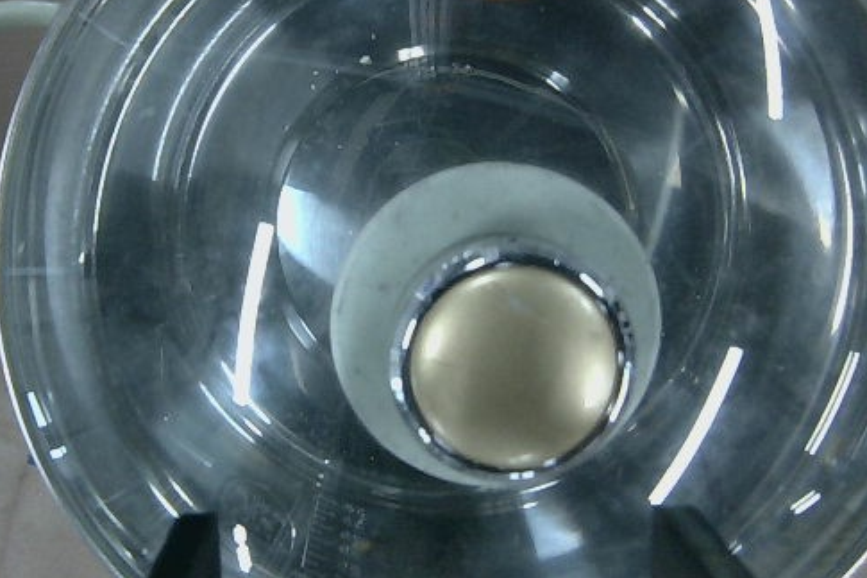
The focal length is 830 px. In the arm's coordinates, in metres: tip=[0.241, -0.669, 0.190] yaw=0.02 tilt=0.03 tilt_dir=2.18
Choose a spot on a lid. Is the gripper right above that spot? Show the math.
Lid: pixel (547, 102)
Going straight down, the gripper lands at: (407, 336)
Offset right in the image ≈ 0.049 m
Offset up in the image ≈ 0.092 m
Image right, in the arm's axes = (cos(yaw), sin(yaw)) = (cos(0.02), sin(0.02)) = (1.000, 0.020)
Image up, in the arm's axes = (-sin(yaw), cos(yaw)) = (-0.020, 1.000)
Move = offset right * image right + offset up * image up = 0.049 * (1.000, 0.020) + 0.092 * (-0.020, 1.000) = (0.047, 0.093) m
Target = tip + move = (0.241, -0.669) + (0.047, 0.093) = (0.288, -0.576) m
Length of the move = sqrt(0.047^2 + 0.093^2) = 0.104 m
Lined up (within 0.02 m)? 0.104 >= 0.02, so no
